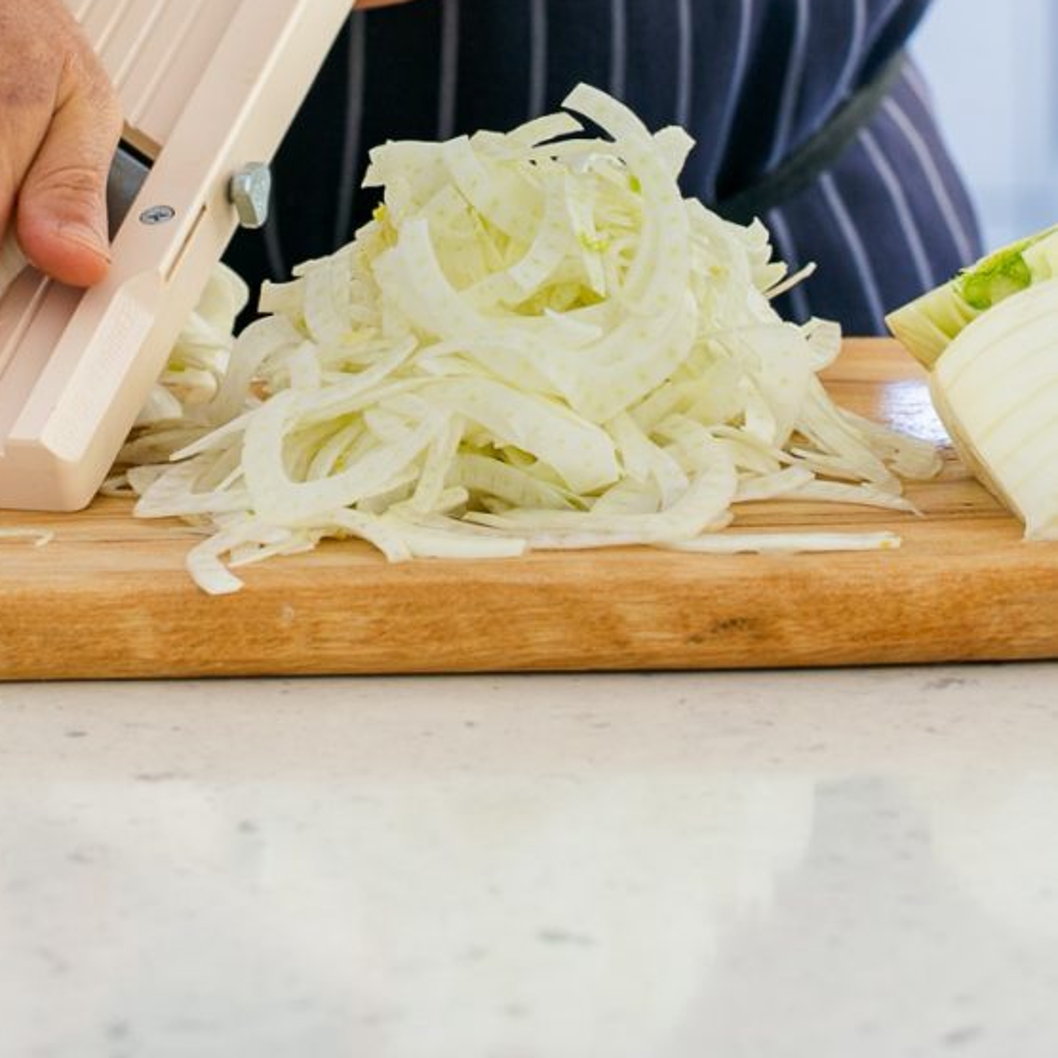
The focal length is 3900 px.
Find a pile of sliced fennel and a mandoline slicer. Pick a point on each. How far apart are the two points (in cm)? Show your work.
Pile of sliced fennel: pixel (510, 373), depth ≈ 106.5 cm
Mandoline slicer: pixel (189, 75), depth ≈ 116.3 cm
Gap in the image plane ≈ 12.1 cm
Depth gap = 116.3 − 106.5 = 9.8 cm
Straight-line distance = √(gap in the image plane² + depth gap²) = √(12.1² + 9.8²) = 15.6 cm
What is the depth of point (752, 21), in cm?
136.3
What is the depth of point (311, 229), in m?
1.373
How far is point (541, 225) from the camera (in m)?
1.097
